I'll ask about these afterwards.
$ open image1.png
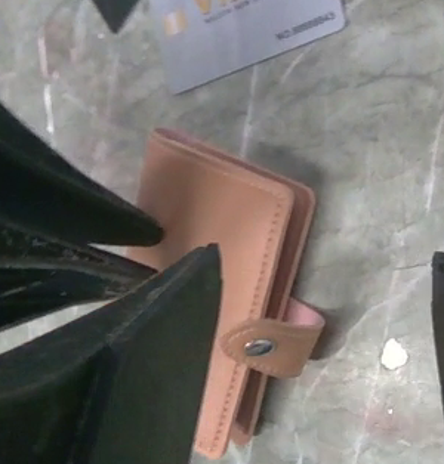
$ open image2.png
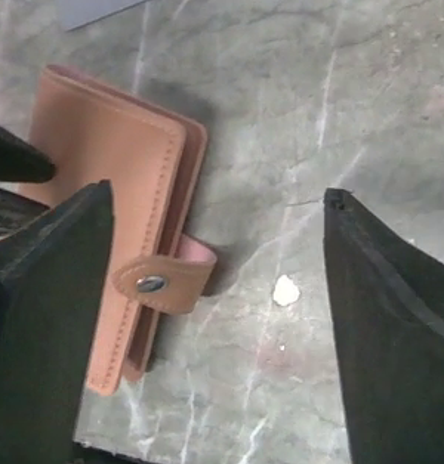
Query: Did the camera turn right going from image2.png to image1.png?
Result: no
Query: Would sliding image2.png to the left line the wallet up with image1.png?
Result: no
